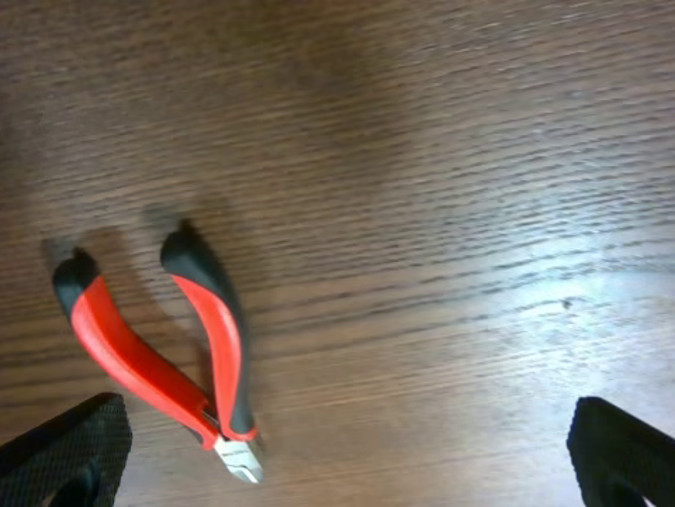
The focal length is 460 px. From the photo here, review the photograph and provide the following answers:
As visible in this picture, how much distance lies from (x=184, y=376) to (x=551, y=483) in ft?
0.543

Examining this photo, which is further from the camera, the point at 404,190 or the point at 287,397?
the point at 287,397

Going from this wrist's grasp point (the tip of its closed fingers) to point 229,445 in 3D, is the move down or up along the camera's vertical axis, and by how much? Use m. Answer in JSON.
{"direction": "down", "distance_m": 0.036}

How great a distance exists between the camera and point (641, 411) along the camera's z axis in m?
0.178

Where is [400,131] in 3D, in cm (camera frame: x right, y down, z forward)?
(1.7, -3.3, 12.2)

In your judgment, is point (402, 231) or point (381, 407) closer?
point (402, 231)

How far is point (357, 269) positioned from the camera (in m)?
0.144

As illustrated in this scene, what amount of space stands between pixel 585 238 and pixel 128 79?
138 millimetres

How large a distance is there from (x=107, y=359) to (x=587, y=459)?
133 mm

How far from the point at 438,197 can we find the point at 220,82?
0.220ft

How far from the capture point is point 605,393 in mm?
173

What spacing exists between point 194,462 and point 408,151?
0.153 meters

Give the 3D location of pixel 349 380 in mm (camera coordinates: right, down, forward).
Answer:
(5, 47, 167)

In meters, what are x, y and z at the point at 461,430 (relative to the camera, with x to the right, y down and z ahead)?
(0.050, 0.071, 0.182)

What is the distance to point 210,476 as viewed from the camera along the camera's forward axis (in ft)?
0.637

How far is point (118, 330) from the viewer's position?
0.148 m

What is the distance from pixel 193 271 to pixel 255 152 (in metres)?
0.037

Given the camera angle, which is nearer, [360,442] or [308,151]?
[308,151]

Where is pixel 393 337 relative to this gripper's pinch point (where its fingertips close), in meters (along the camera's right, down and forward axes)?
(0.017, -0.006, 0.063)

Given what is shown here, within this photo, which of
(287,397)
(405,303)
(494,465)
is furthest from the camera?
(494,465)

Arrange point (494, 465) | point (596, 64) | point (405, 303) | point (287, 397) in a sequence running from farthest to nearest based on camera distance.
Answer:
point (494, 465) > point (287, 397) > point (405, 303) > point (596, 64)

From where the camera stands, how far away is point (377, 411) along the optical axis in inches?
6.92

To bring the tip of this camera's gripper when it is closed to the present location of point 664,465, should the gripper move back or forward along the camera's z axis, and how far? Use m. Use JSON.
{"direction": "back", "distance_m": 0.029}

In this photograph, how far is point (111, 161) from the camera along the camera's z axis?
0.414 ft

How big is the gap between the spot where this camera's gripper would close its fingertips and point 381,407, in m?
0.085

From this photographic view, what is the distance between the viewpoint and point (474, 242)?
140 millimetres

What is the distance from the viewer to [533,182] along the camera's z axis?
130mm
